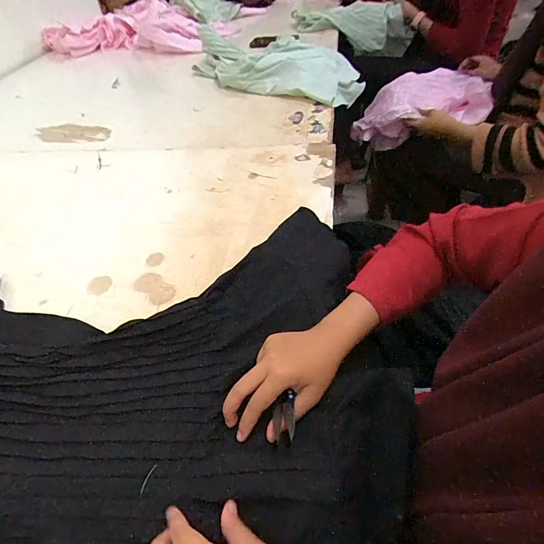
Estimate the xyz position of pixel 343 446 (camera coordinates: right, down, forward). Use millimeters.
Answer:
(66, 163, 322)

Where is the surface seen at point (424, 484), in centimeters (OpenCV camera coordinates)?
(13.0, 18.1, 29.5)

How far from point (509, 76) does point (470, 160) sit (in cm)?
21.6

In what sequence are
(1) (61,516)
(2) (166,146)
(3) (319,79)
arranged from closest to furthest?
1. (1) (61,516)
2. (2) (166,146)
3. (3) (319,79)

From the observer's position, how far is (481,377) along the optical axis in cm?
31.3

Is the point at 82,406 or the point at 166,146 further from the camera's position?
the point at 166,146

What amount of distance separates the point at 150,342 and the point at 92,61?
1.242 m

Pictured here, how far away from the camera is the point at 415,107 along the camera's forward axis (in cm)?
87.0

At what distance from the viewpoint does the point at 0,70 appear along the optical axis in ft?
3.946

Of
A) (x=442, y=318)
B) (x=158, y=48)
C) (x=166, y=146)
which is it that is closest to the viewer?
(x=442, y=318)

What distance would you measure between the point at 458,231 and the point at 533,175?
624mm

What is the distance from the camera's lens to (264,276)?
1.477 ft

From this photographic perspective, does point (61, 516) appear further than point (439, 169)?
No

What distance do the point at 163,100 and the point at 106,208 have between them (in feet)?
1.471

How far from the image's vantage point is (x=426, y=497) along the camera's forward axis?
0.289 m

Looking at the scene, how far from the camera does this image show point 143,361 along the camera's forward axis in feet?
1.280

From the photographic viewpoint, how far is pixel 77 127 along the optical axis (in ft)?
2.829

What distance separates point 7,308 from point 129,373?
23.9 centimetres

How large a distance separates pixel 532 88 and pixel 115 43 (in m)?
1.300

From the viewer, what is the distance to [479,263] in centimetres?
33.4

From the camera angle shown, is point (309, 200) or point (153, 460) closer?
point (153, 460)

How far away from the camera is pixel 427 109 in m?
0.873

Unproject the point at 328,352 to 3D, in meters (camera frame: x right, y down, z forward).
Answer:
(0.058, 0.082, 0.352)
